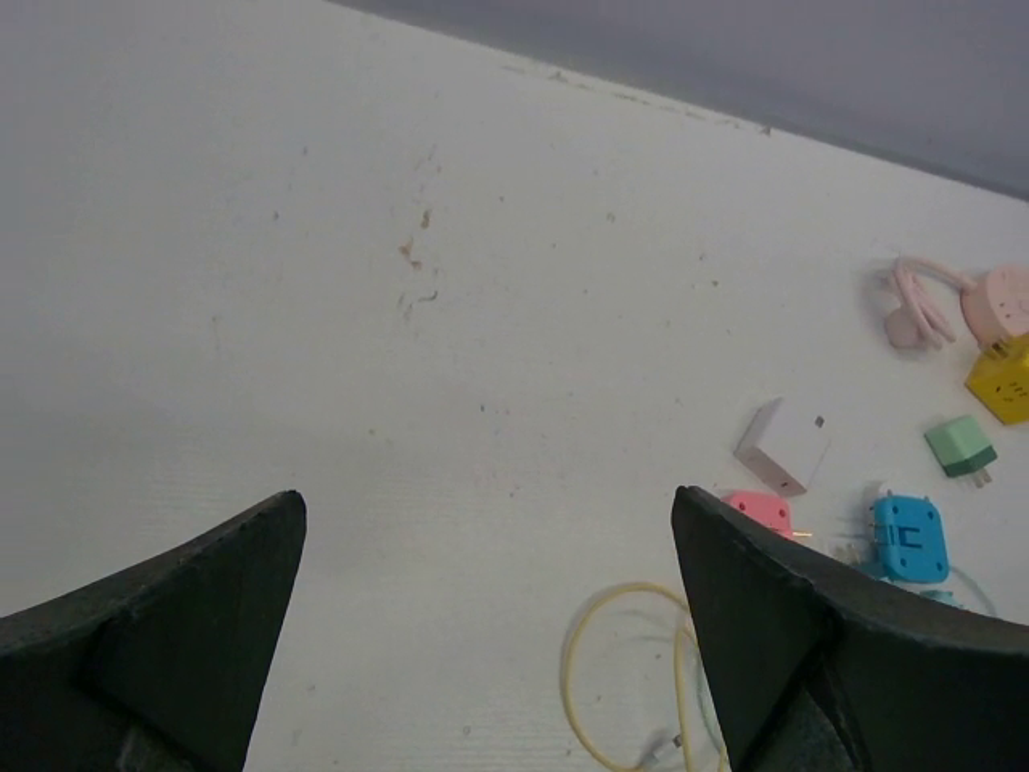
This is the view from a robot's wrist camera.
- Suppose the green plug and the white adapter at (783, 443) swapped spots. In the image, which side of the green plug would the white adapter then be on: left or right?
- right
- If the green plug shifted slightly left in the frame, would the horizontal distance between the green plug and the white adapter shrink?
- yes
